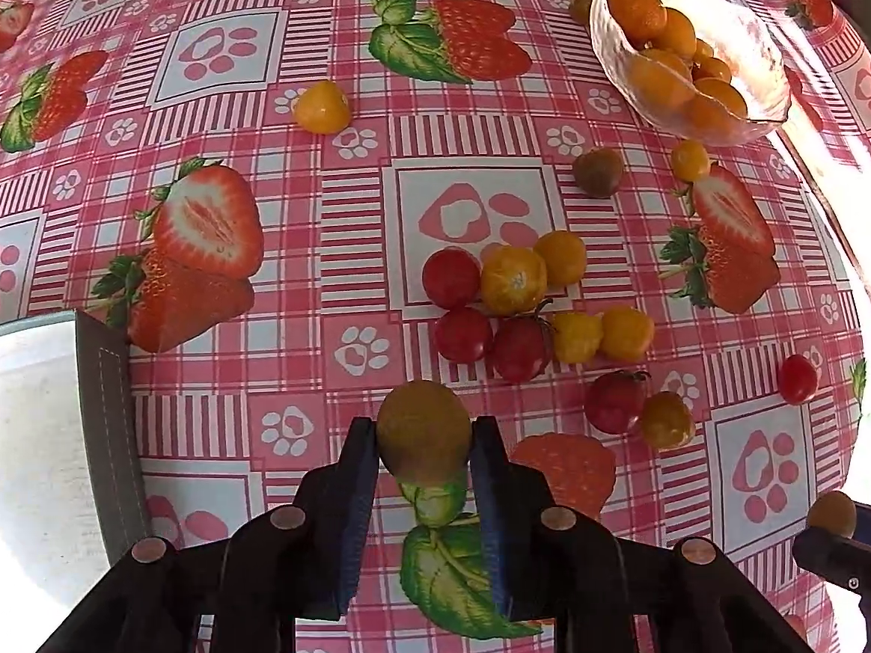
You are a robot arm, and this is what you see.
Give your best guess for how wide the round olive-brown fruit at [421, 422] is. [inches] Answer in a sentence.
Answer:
The round olive-brown fruit at [421, 422] has a width of 0.9 inches.
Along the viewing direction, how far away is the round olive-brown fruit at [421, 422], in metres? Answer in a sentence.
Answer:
The round olive-brown fruit at [421, 422] lies at roughly 0.113 metres from the camera.
